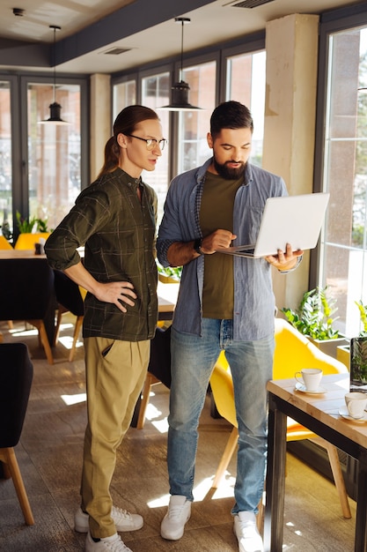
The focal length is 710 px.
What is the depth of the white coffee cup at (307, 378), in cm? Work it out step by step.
Opposite edges: (295, 378), (322, 378)
Physical span ~ 9.8 cm
Span in the image = 322 - 295 = 27 px
Depth = focal length * physical span / span in the image = 710 * 9.8 / 27 = 257.7 cm
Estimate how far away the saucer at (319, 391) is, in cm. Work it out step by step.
Opposite edges: (294, 387), (325, 392)
Physical span ~ 11.5 cm
Span in the image = sqrt((325 - 294)**2 + (392 - 387)**2) = 31 px
Depth = focal length * physical span / span in the image = 710 * 11.5 / 31 = 263.4 cm
